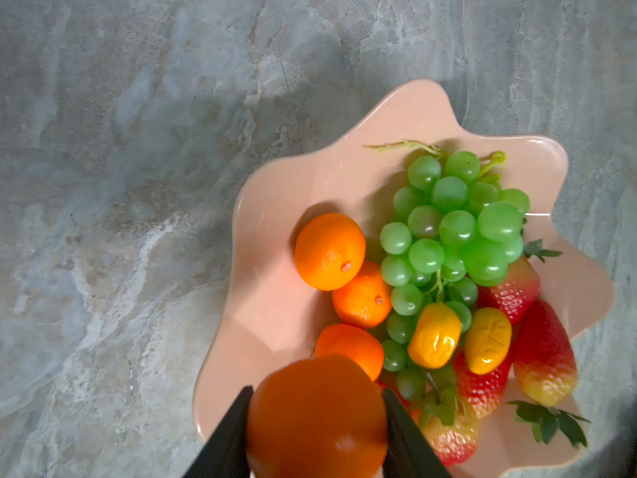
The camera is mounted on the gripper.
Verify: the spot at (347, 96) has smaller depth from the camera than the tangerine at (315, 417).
No
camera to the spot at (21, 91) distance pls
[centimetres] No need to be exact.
15 centimetres.
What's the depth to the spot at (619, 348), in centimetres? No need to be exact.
Around 28 centimetres.
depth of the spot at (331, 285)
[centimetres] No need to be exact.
About 15 centimetres from the camera.
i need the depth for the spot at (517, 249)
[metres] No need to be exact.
About 0.14 metres.
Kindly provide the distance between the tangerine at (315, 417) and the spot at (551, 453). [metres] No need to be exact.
About 0.20 metres, straight-line.
